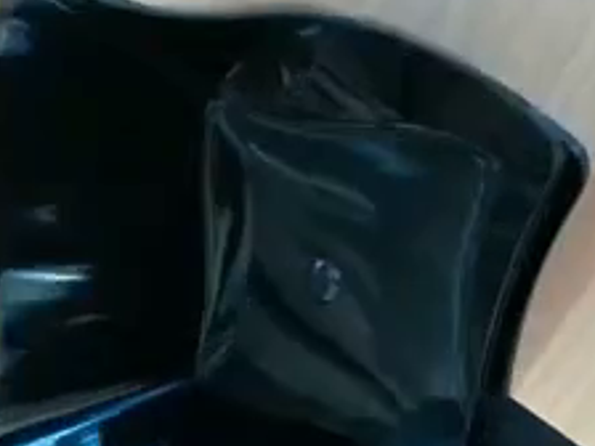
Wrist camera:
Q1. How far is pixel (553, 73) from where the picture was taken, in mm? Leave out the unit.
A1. 176

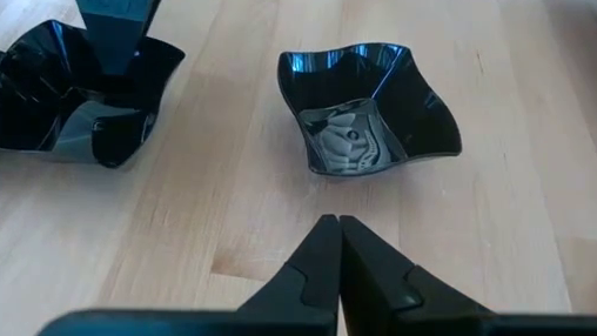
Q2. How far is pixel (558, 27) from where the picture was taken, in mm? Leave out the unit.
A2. 349

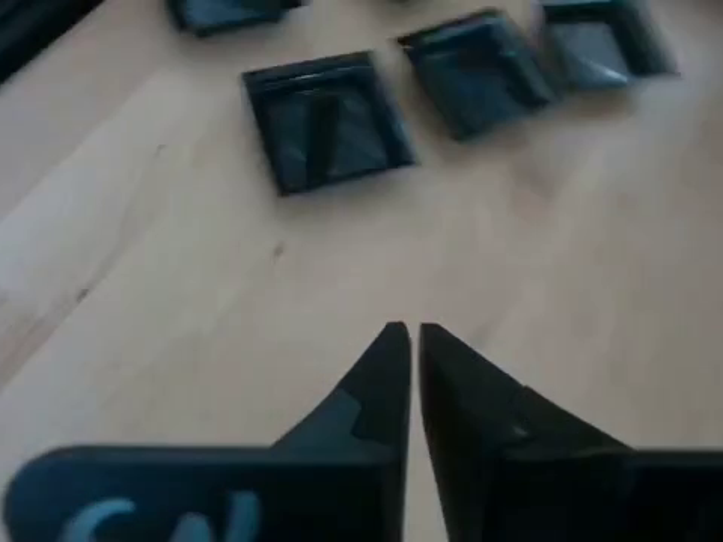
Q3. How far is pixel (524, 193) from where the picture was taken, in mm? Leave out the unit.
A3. 228

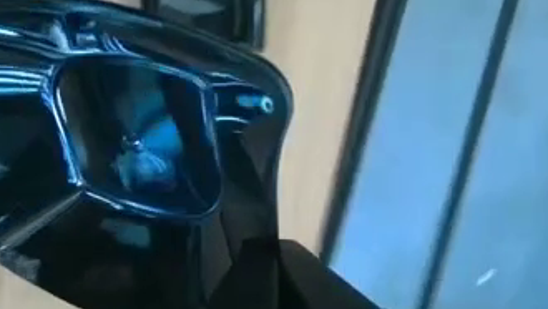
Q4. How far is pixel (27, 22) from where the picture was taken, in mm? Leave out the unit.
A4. 108

